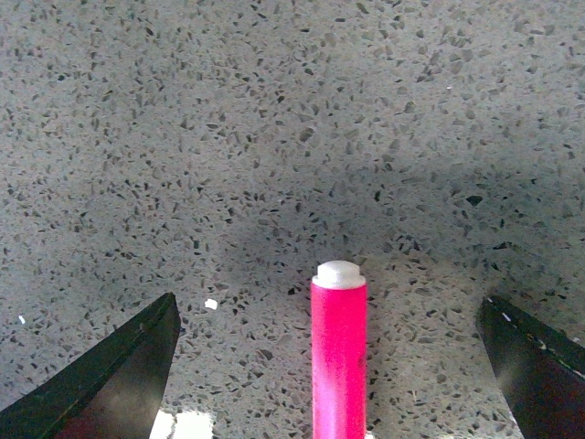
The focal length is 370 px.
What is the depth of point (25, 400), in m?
0.062
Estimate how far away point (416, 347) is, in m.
0.103
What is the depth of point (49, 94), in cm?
12.3
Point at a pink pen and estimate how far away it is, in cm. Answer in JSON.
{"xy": [338, 285], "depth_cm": 9.4}
